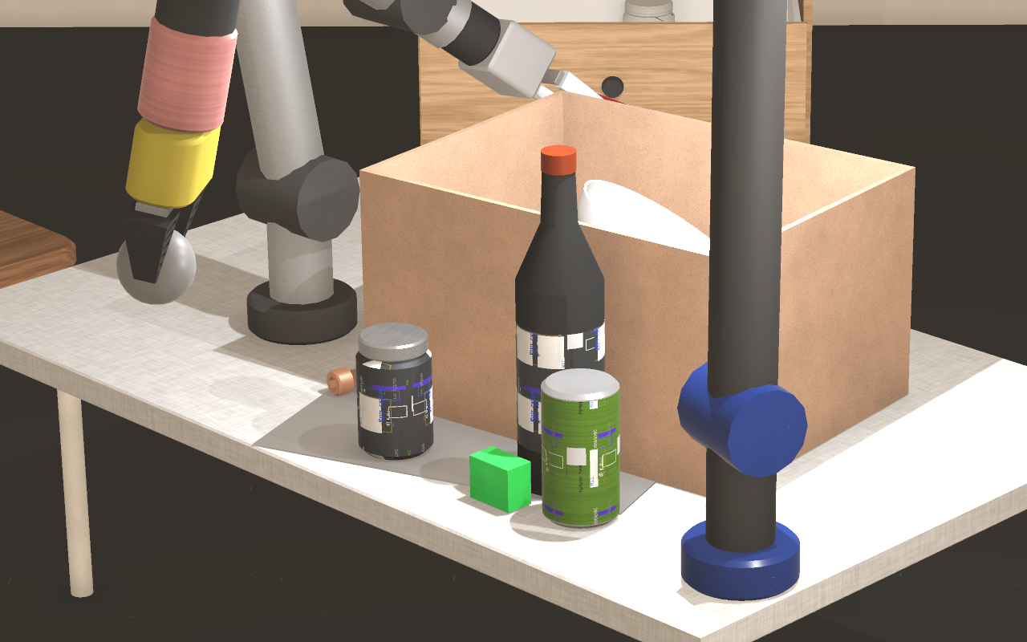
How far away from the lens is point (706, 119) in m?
4.178

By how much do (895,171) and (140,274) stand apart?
0.897 metres

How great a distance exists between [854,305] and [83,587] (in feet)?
4.890

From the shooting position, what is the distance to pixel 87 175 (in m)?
5.691

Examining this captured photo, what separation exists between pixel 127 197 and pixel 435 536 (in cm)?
283.8

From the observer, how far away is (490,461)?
284.1 centimetres

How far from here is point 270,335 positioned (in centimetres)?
321.2

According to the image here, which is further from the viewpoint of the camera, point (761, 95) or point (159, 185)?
point (761, 95)

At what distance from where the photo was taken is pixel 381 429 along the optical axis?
2930 millimetres

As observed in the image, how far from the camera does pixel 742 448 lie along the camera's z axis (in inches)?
103.36

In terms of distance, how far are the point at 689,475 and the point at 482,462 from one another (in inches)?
7.08

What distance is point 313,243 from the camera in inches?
125.90

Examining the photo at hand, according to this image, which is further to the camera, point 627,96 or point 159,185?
point 627,96

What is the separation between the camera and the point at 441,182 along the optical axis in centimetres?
309.7

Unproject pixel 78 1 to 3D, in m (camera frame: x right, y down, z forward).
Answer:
(-0.852, -0.626, 6.529)

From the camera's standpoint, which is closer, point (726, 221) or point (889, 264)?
point (726, 221)

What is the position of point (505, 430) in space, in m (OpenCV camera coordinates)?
(-0.008, 0.098, 2.988)

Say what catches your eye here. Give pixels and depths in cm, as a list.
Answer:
- bottle [554, 302]: 280.1 cm
- block [500, 479]: 283.2 cm
